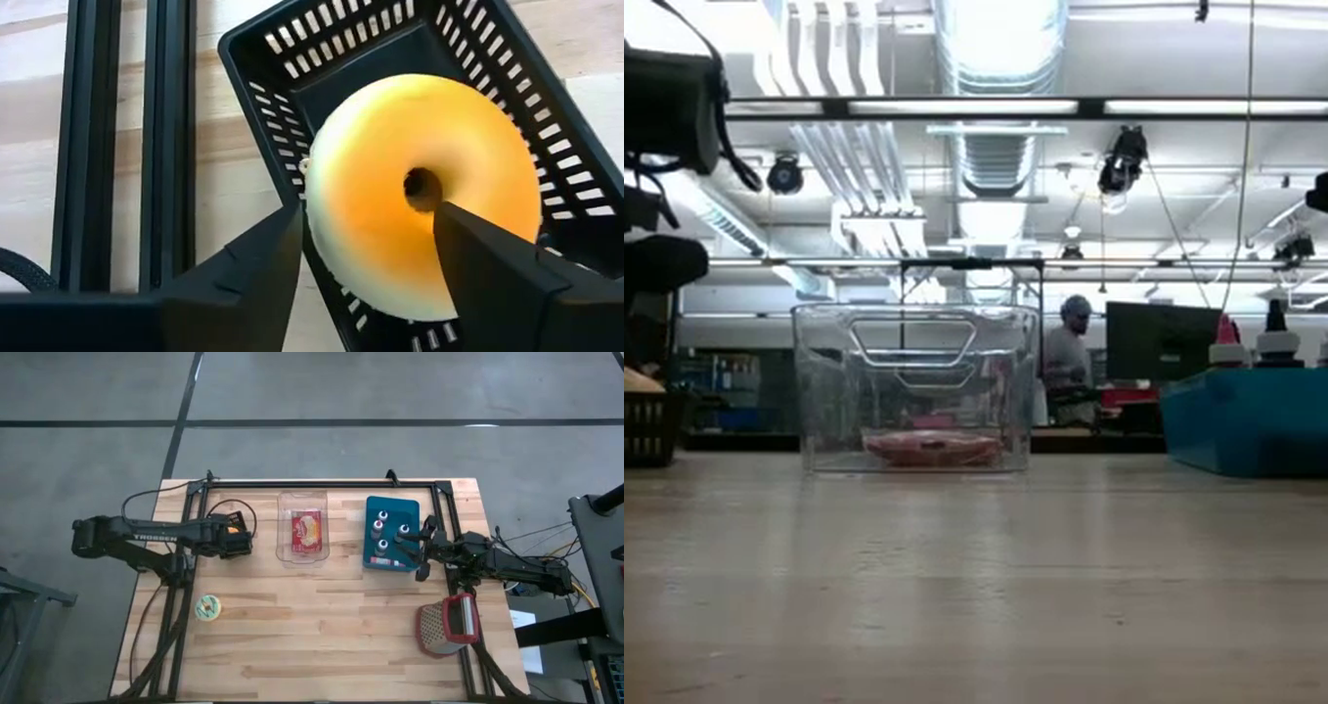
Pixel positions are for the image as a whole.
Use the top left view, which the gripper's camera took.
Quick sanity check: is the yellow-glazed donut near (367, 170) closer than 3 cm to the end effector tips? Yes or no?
Yes
